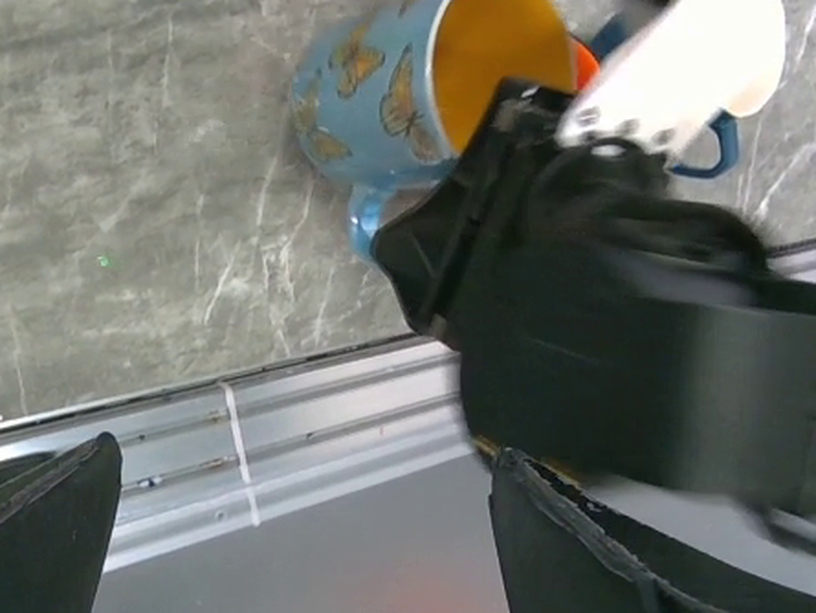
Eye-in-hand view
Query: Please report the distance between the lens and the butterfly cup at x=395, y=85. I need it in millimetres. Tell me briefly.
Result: Roughly 291 millimetres from the viewpoint.
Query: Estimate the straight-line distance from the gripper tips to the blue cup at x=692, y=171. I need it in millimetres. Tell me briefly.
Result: About 440 millimetres from the blue cup at x=692, y=171.
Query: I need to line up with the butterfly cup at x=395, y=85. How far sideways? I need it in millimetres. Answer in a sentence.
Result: It's 29 millimetres to the right.
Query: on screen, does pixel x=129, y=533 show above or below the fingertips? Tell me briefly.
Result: Pixel x=129, y=533 appears below the fingertips in the photo.
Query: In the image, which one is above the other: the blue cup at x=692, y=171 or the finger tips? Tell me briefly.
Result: The blue cup at x=692, y=171 appears above the finger tips in the image.
